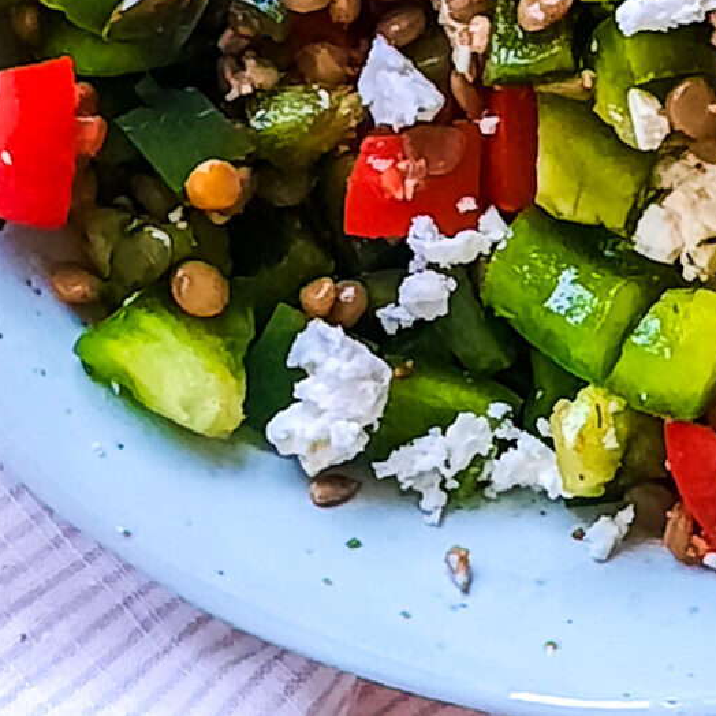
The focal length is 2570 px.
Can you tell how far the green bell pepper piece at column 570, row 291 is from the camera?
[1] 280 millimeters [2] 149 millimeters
[1]
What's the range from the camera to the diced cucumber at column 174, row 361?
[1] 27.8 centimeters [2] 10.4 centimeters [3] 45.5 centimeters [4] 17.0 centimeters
[1]
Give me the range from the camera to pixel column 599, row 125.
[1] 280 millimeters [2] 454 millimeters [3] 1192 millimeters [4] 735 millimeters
[1]
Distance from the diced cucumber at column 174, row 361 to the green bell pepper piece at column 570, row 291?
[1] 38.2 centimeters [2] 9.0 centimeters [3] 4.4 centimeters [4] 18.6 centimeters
[3]
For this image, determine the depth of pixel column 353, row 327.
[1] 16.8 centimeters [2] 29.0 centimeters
[2]
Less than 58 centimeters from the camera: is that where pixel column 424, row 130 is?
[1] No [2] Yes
[2]
